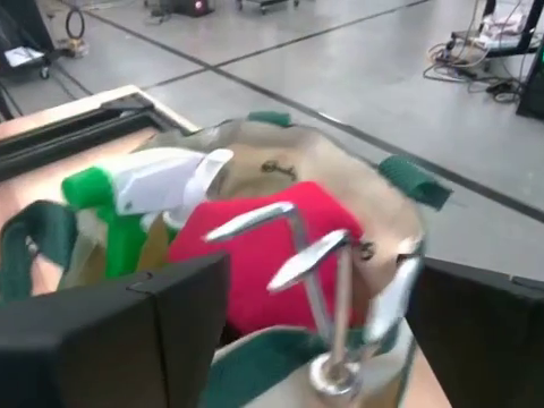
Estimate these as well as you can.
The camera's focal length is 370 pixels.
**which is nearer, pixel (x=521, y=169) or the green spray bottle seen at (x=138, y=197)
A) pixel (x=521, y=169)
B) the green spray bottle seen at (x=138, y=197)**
B) the green spray bottle seen at (x=138, y=197)

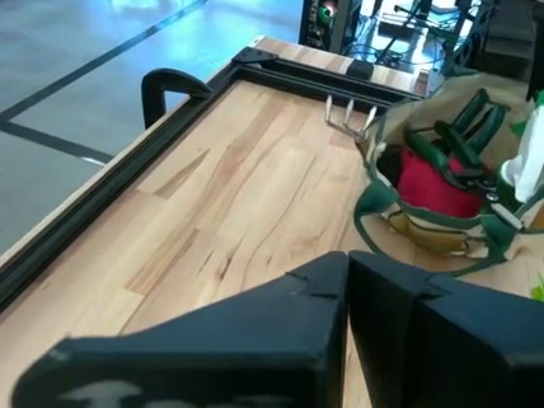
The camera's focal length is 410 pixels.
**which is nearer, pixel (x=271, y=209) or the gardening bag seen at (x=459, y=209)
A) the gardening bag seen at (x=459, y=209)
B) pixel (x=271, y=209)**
A) the gardening bag seen at (x=459, y=209)

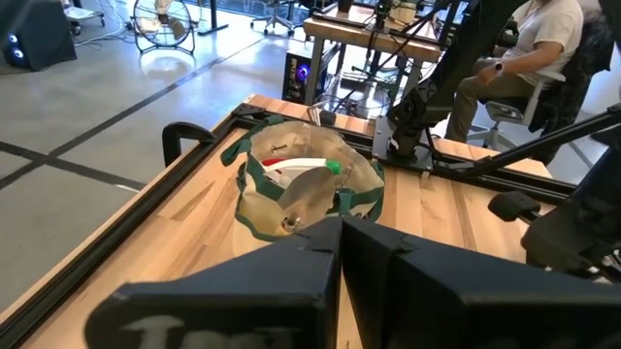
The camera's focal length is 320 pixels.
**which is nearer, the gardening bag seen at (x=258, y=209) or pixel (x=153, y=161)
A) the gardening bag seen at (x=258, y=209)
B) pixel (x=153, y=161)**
A) the gardening bag seen at (x=258, y=209)

